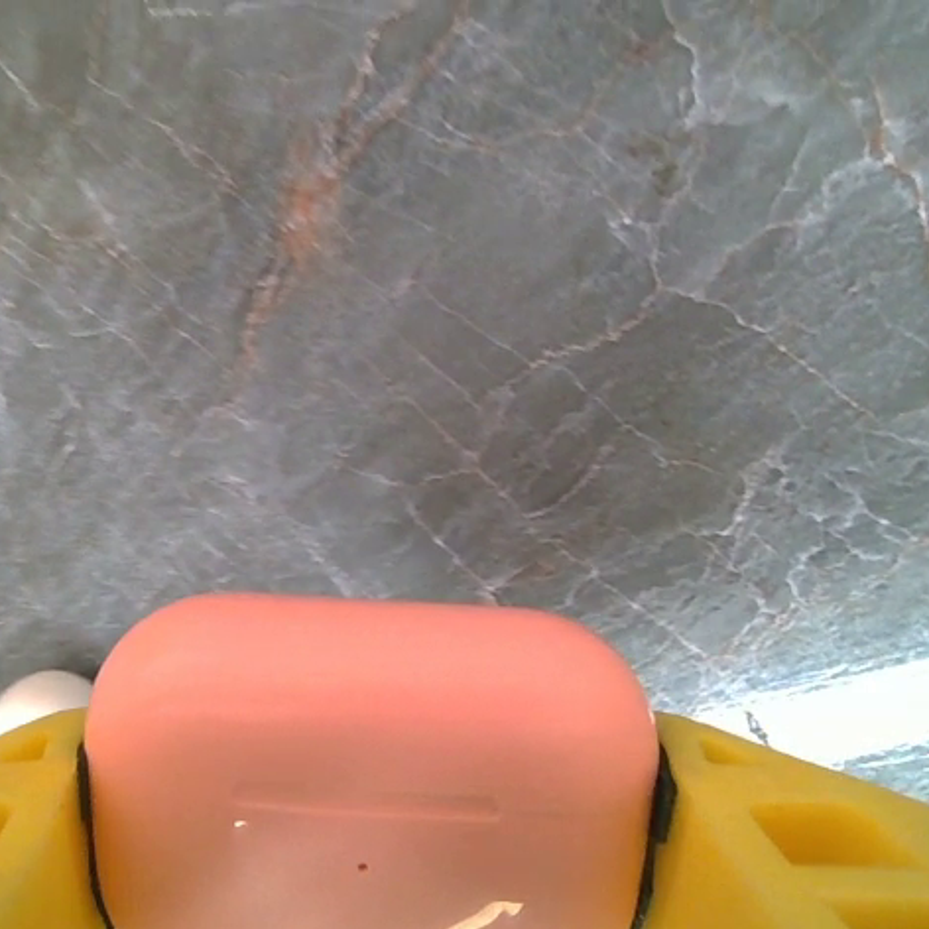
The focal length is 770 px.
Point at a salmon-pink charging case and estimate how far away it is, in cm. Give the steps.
Pixel: (321, 772)
Edges: (91, 770), (656, 770)
Size in the image = 656 - 91 = 565 px
True size ≈ 5.5 cm
Distance = focal length · true size / size in the image = 770 · 5.5 / 565 = 7.5 cm
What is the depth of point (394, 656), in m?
0.07
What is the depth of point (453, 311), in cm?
12.6
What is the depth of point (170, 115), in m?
0.14
